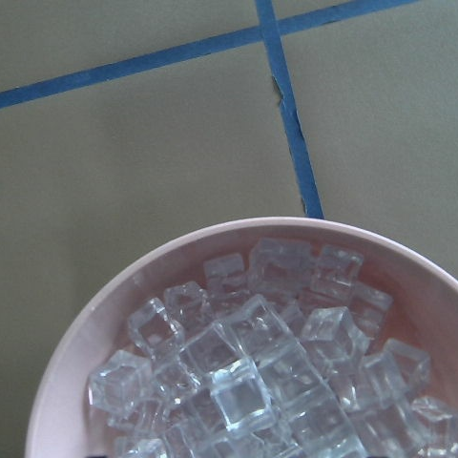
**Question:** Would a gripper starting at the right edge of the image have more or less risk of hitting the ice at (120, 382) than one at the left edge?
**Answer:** Less.

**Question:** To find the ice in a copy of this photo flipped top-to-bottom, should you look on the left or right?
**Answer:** Left.

